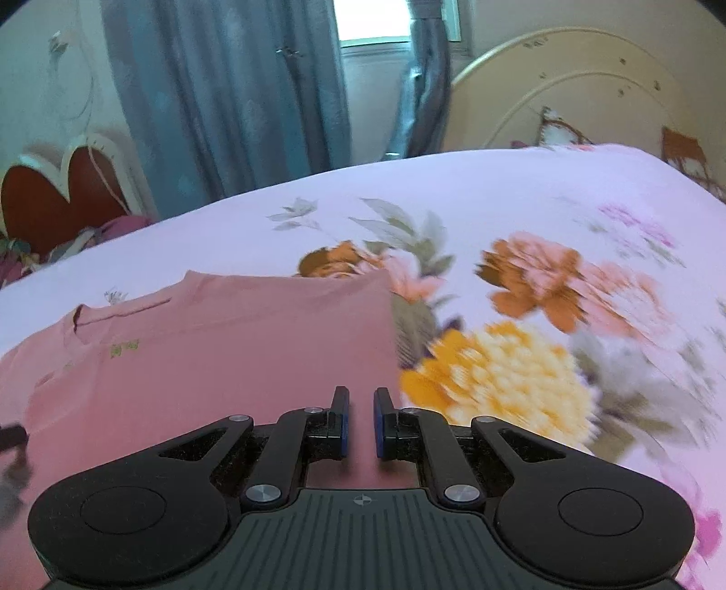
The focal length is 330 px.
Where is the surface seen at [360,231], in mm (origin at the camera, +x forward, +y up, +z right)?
(317, 78, 0)

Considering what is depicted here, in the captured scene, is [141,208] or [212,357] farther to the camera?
[141,208]

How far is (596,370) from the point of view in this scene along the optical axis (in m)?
0.173

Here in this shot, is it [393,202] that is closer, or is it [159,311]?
[159,311]

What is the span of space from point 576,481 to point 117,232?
1596 mm

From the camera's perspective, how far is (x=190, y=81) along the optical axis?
888 millimetres

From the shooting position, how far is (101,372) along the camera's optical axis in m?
0.220

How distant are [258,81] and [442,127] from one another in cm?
67.8

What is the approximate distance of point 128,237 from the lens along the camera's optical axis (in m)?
0.436

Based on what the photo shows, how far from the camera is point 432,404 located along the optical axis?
18.3 cm

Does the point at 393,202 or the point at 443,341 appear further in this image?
the point at 393,202

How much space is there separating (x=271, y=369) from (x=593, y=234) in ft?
1.040

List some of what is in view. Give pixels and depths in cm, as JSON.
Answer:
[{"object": "cream arched headboard", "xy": [566, 91], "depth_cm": 96.5}]

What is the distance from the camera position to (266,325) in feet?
0.782

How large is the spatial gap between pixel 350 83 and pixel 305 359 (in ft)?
3.936

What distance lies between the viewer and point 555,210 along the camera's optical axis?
310mm

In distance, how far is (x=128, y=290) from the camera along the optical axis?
1.036ft

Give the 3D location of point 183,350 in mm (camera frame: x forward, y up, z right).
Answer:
(229, -28, -134)
